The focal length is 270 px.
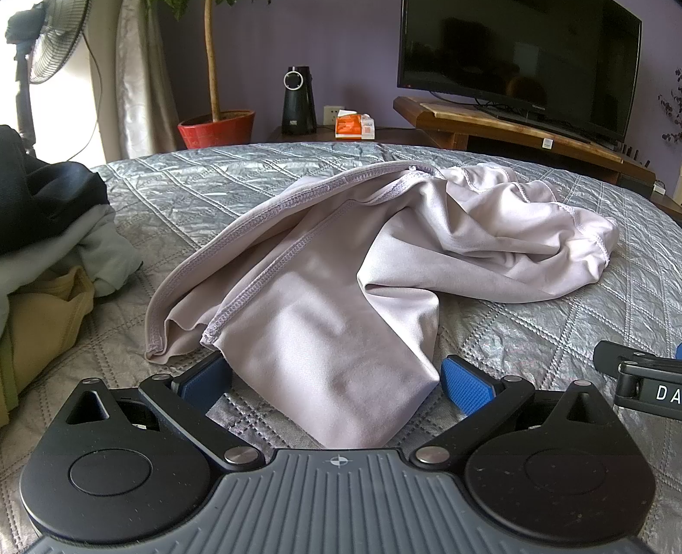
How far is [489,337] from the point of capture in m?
0.149

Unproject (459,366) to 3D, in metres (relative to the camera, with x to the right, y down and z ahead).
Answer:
(0.056, 0.042, 0.114)

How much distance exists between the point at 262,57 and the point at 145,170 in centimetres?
85.1

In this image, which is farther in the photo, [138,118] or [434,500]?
[138,118]

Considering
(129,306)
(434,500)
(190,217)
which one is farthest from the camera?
(190,217)

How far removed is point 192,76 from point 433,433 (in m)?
1.363

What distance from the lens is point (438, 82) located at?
660 millimetres

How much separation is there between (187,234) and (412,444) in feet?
0.812

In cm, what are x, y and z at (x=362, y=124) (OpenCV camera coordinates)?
(6.5, -44.6, 70.7)

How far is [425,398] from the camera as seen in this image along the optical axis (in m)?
0.117

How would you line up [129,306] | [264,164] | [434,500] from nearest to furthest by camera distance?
[434,500] → [129,306] → [264,164]

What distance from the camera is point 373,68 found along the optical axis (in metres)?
0.869

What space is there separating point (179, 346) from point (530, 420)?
172 mm

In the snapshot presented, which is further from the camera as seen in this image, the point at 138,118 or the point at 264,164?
the point at 138,118

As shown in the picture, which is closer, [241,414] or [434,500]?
[434,500]

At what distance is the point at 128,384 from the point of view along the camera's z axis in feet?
0.376

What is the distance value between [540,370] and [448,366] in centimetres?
7.4

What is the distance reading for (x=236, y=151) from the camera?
0.395 metres

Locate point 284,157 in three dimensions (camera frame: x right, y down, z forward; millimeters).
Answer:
(-83, -178, 371)

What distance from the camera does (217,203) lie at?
0.893ft

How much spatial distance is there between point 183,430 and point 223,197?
0.274 m

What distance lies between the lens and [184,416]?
0.226 ft

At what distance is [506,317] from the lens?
0.528 ft
